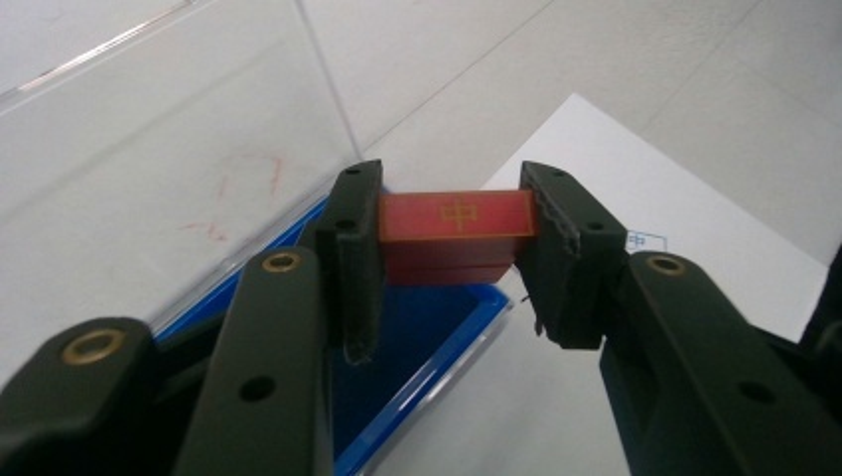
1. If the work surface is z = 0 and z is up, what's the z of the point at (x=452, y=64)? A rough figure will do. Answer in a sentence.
It's 0mm up.
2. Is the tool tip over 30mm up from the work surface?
yes
